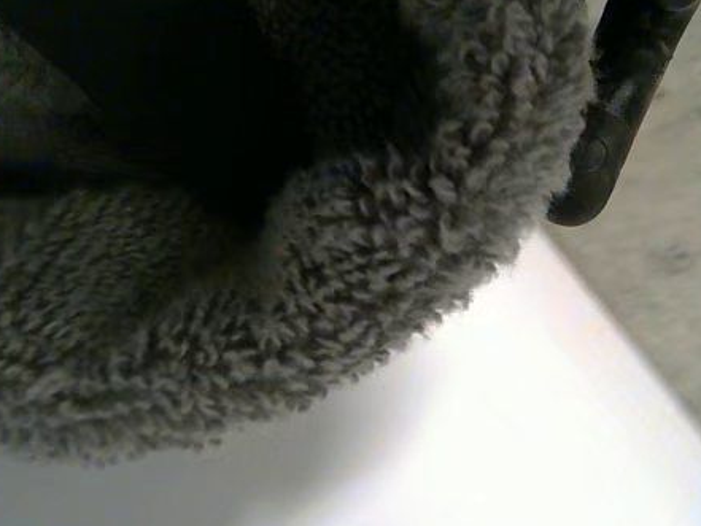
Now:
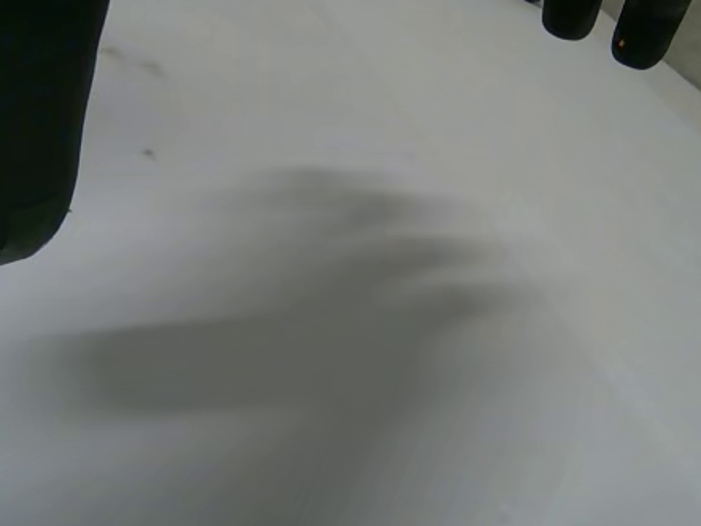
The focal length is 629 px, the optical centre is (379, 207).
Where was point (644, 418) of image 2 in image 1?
out of view
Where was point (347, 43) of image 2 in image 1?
out of view
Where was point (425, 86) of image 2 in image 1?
out of view
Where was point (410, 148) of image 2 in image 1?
out of view
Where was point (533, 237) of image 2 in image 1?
out of view
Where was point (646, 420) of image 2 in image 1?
out of view
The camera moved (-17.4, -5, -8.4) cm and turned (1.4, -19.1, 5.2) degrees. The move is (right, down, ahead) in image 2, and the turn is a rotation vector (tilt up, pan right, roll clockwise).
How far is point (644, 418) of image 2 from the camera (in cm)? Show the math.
Same point in image 1: out of view, so can't triangulate
Depth by eye ≈ 21.9 cm
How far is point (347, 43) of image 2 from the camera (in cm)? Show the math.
Same point in image 1: out of view, so can't triangulate
Depth by eye ≈ 33.6 cm
